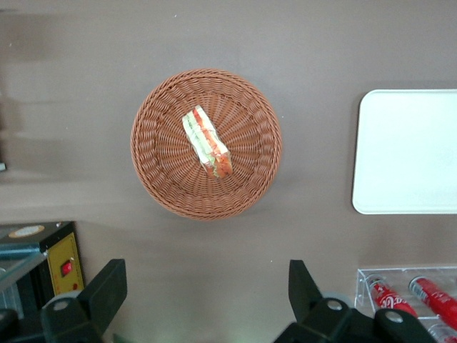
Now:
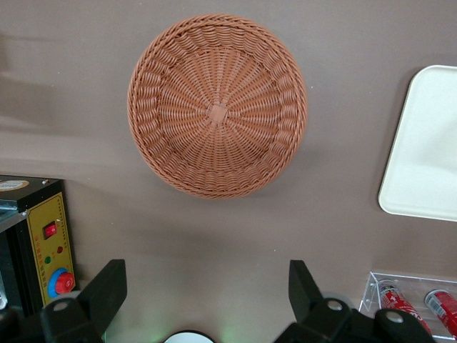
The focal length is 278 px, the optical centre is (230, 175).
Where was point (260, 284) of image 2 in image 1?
[263, 294]
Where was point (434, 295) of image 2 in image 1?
[416, 282]
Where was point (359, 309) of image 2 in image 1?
[355, 307]
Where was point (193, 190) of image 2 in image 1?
[194, 214]
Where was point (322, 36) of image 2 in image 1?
[285, 76]
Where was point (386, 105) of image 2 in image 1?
[345, 124]
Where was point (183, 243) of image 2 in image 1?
[188, 266]
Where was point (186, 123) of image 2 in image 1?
[181, 158]
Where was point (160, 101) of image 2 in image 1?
[157, 142]
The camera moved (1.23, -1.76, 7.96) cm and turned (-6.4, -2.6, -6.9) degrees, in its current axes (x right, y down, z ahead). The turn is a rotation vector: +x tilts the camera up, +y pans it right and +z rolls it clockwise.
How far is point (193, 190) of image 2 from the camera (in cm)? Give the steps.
Same point in image 1: (194, 214)
Lens distortion: small
Without the rotation = (194, 214) rotated by (6.4, 2.6, 6.9) degrees = (204, 179)
Shift in x = 204 - 193 = 11 px
Pixels from centre = 204 - 230 = -26 px
Depth = (focal length · move right - pixels from centre · move ahead) / shift = (278 · 1.23 - (-26) · 7.96) / 11 = (341.94 - (-206.96)) / 11 = 548.9 / 11 = 49.9 cm
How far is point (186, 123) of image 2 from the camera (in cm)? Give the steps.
Same point in image 1: (181, 158)
Lens distortion: small
Without the rotation = (181, 158) rotated by (6.4, 2.6, 6.9) degrees = (198, 122)
Shift in x = 198 - 186 = 12 px
Pixels from centre = 198 - 230 = -32 px
Depth = (focal length · move right - pixels from centre · move ahead) / shift = (278 · 1.23 - (-32) · 7.96) / 12 = (341.94 - (-254.72)) / 12 = 596.66 / 12 = 49.7 cm
